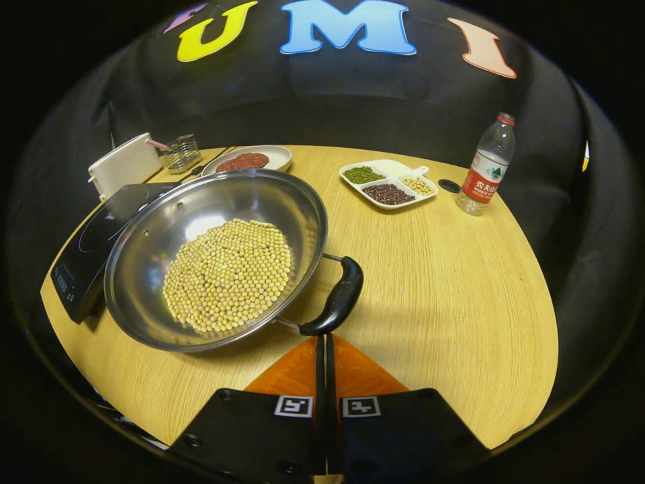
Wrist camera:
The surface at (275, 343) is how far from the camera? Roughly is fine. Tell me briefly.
I'd say 19 cm.
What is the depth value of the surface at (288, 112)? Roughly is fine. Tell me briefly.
About 51 cm from the camera.
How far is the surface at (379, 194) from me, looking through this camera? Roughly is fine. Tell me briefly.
Depth: 36 cm.
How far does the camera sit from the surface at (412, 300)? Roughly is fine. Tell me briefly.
I'd say 22 cm.
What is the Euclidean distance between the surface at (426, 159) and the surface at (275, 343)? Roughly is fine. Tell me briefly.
I'd say 62 cm.
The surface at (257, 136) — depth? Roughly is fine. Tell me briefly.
Approximately 59 cm.
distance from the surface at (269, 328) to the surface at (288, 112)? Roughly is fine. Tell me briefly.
roughly 61 cm
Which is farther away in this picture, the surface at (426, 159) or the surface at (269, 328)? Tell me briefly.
The surface at (426, 159) is the farther one.
